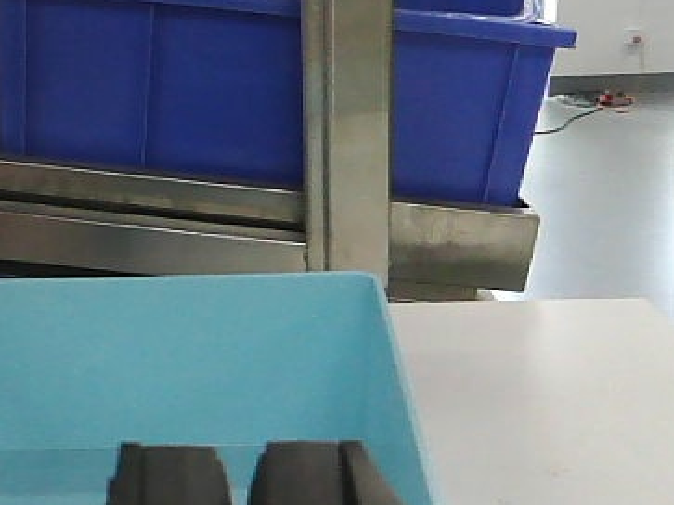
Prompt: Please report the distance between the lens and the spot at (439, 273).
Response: That's 757 millimeters.

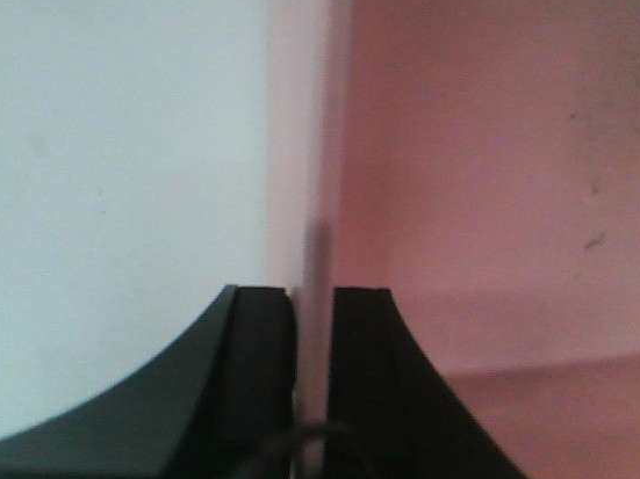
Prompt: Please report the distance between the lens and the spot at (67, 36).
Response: That's 179 millimeters.

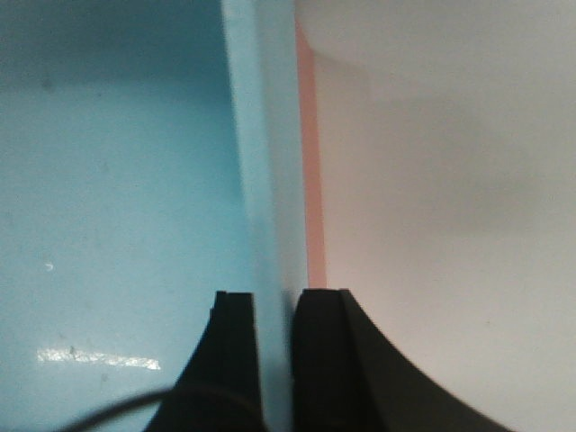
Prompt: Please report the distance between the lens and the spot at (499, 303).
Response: That's 271 millimeters.

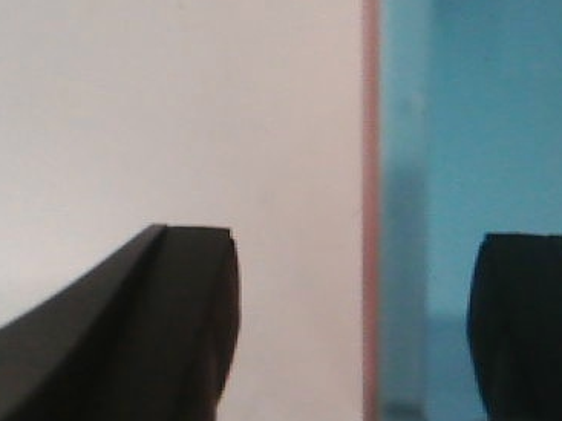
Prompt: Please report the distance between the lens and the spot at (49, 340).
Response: That's 84 millimeters.

